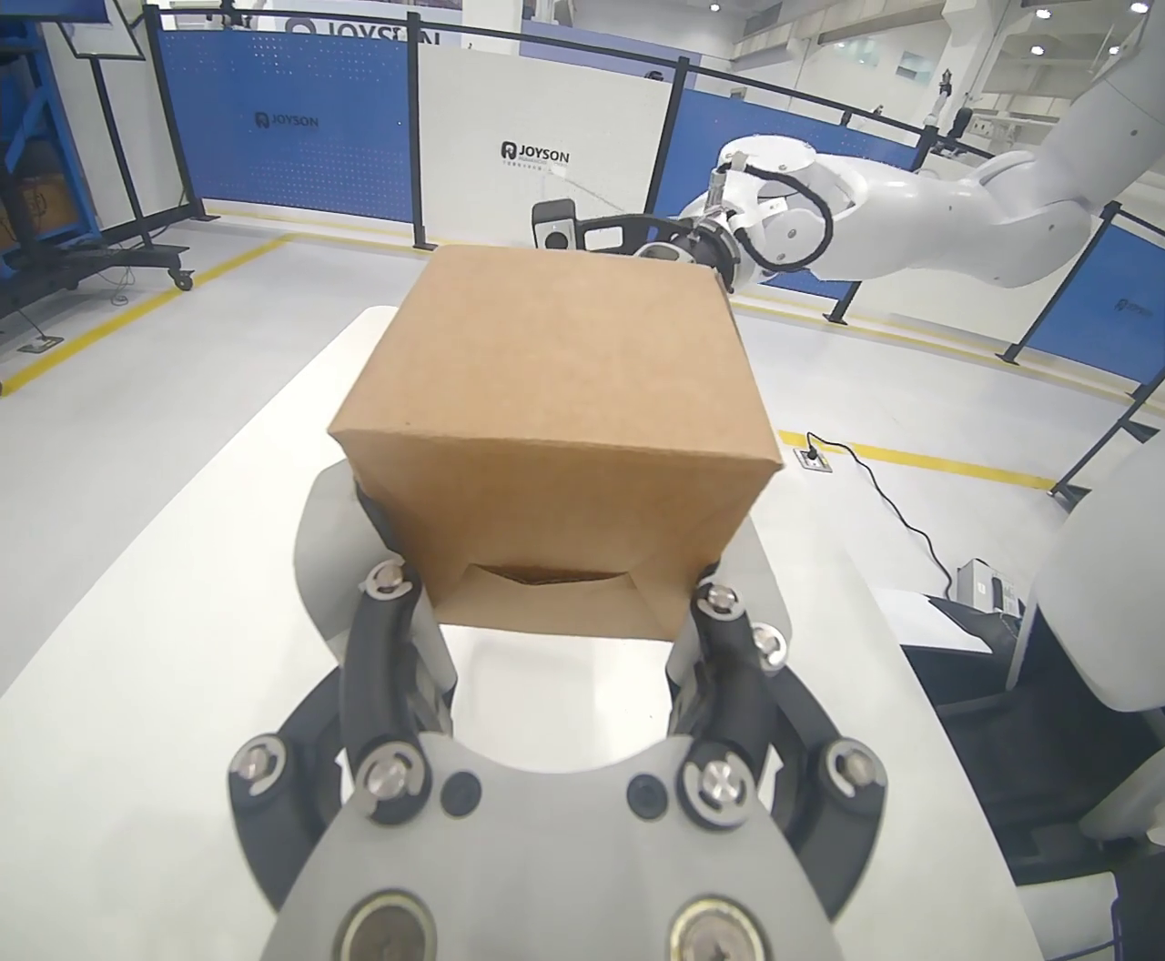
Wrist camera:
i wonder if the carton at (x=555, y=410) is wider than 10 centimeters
nope
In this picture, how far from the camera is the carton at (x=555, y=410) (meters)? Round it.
0.08 meters, roughly.
